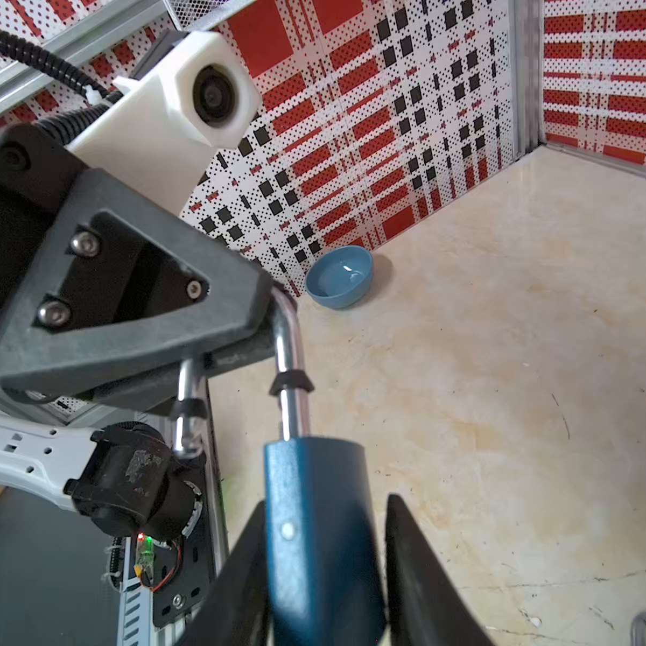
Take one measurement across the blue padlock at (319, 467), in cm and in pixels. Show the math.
Real size ≈ 2.2 cm
Opposite edges: (265, 472), (365, 464)
Size in the image = √((365 − 265)² + (472 − 464)²) = 100 px
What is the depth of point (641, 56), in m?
0.485
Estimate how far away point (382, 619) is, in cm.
7.0
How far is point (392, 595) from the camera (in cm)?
6.7
